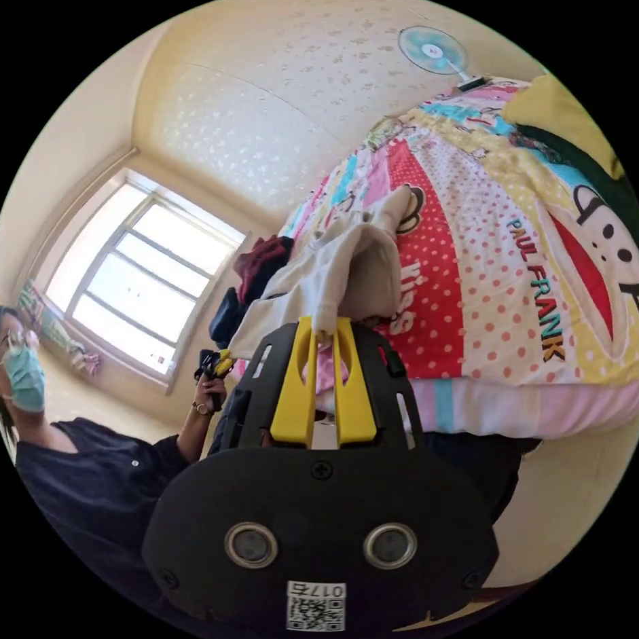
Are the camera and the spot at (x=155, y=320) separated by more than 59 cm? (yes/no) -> yes
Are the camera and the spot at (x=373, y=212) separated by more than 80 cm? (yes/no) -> no
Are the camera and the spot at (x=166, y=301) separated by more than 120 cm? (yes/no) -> yes
